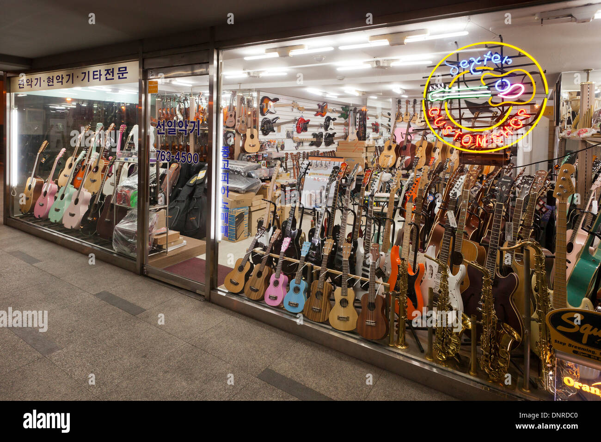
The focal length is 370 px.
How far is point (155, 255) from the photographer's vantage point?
4164mm

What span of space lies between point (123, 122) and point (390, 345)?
3.89 meters

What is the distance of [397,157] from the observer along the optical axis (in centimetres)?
270

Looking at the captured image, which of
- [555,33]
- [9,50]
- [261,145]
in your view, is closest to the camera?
[555,33]

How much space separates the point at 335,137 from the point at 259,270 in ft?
4.37

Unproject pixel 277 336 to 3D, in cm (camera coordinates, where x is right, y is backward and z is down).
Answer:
(-18, -292, 92)

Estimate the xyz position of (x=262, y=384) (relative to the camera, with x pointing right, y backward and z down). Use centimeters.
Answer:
(-24, -230, 103)

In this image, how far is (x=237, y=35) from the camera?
122 inches

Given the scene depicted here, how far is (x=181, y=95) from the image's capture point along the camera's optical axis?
3832 mm

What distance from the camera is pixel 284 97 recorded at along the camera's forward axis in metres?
3.32

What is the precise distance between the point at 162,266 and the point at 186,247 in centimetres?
39

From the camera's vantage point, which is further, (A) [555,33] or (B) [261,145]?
(B) [261,145]

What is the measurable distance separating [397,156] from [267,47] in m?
1.43

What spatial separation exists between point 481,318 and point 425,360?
1.48 ft

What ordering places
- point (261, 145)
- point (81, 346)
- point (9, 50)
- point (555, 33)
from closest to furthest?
1. point (555, 33)
2. point (81, 346)
3. point (261, 145)
4. point (9, 50)

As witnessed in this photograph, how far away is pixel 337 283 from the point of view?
2930 millimetres

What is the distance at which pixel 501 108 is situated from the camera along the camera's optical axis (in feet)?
7.43

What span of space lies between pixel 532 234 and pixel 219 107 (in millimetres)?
2698

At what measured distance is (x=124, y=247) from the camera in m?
4.34

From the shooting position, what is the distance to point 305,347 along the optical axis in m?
2.77

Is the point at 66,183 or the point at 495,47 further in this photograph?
the point at 66,183

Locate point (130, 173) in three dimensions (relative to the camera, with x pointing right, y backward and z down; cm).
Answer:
(-215, -462, -60)

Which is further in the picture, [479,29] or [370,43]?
[370,43]
